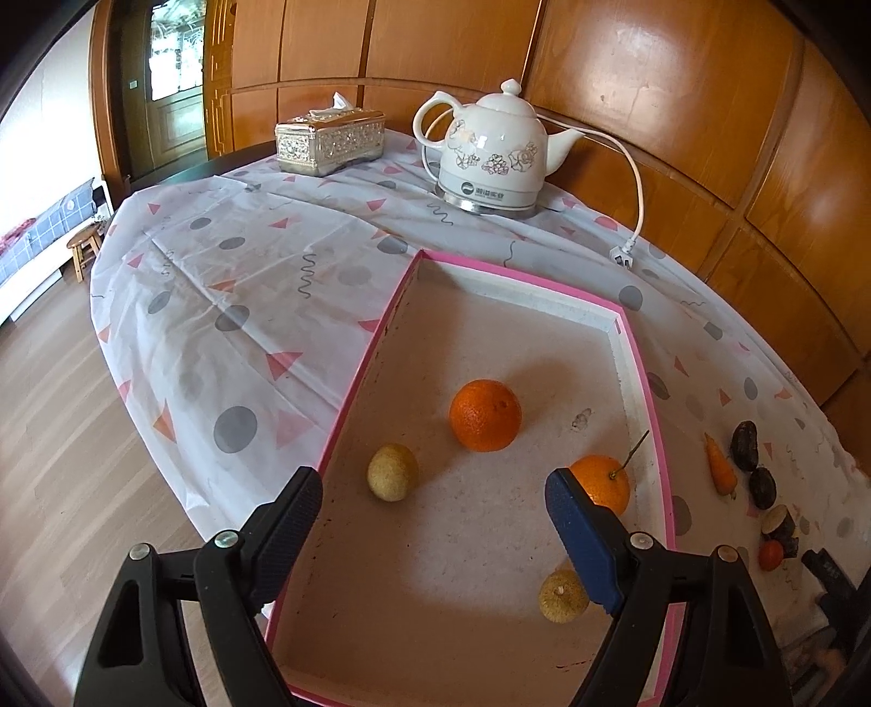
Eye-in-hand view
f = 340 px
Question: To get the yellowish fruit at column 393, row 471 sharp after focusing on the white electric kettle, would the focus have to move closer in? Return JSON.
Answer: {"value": "yes"}

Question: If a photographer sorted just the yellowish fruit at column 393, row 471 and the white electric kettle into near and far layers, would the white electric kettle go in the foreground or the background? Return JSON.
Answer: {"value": "the background"}

